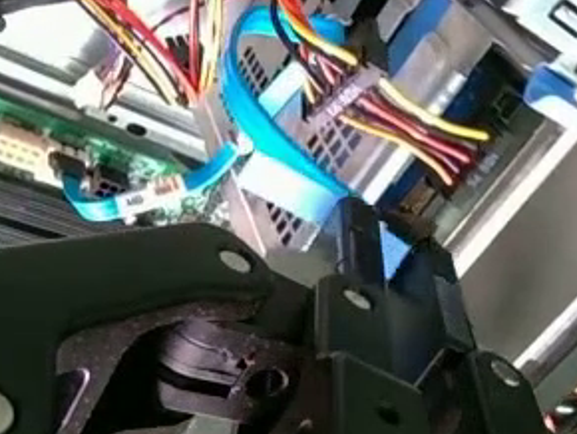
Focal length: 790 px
**Question:** The disk near 484,104 — depth? Tell me briefly.
**Answer:** The disk near 484,104 has a depth from the camera of 20.9 cm.

**Question:** Pixel 359,429 — depth? Tell me briefly.
**Answer:** Pixel 359,429 has a depth from the camera of 8.4 cm.

**Question:** Pixel 12,221 — depth? Tell me briefly.
**Answer:** Pixel 12,221 has a depth from the camera of 34.5 cm.

**Question:** Pixel 448,78 — depth? Tell me briefly.
**Answer:** Pixel 448,78 has a depth from the camera of 21.0 cm.

**Question:** Pixel 524,281 — depth? Tell me briefly.
**Answer:** Pixel 524,281 has a depth from the camera of 28.6 cm.

**Question:** Pixel 305,305 — depth? Tell me briefly.
**Answer:** Pixel 305,305 has a depth from the camera of 12.1 cm.

**Question:** Which of pixel 193,325 or pixel 98,172 is the shorter distance from the camera? Tell me briefly.
**Answer:** The nearer to the camera, of pixel 193,325 and pixel 98,172, is pixel 193,325.

